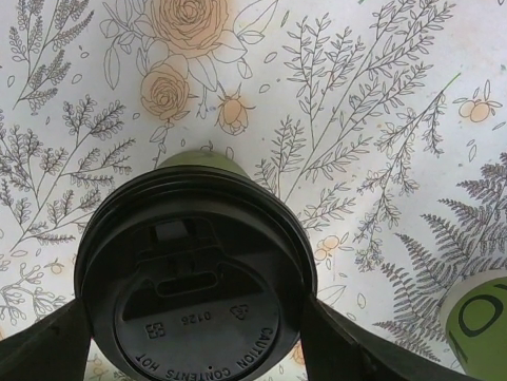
State the distance between the gripper fingertips and the black lid at (x=196, y=268). Reply in plain English.
My estimate: 2.1 cm.
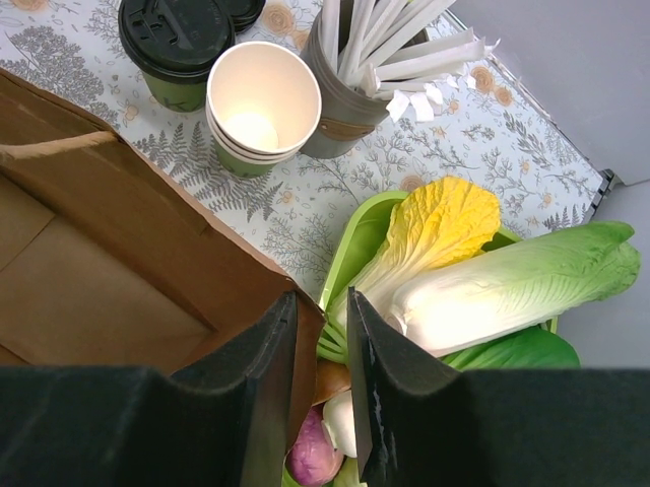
State the distance between the gripper fingertips and the black lid at (x=175, y=40). Reply in plain English.
My estimate: 27.5 cm.
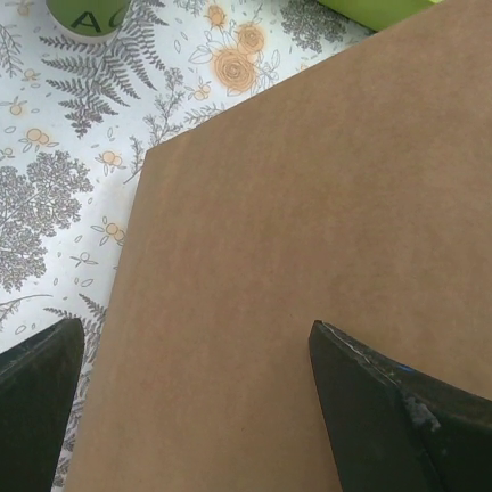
State the distance between the gripper fingertips and the paper bag at (x=385, y=198). Reply in plain English.
My estimate: 7.8 cm.
